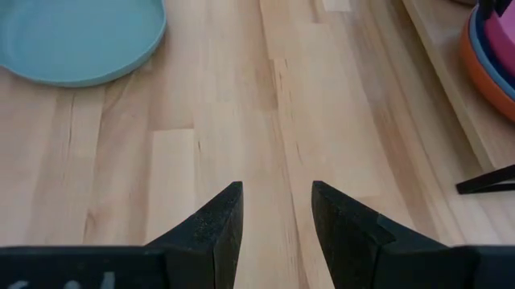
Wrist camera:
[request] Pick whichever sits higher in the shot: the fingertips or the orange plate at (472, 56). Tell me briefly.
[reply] In the shot, the orange plate at (472, 56) appears higher than the fingertips.
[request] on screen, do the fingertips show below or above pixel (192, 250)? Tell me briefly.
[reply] The fingertips appear above pixel (192, 250) in the image.
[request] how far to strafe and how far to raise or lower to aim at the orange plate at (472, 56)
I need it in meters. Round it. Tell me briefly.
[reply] Shift 0.20 meters right and 0.05 meters up.
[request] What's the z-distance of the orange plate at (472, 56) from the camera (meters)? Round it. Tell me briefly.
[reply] Around 0.25 meters.
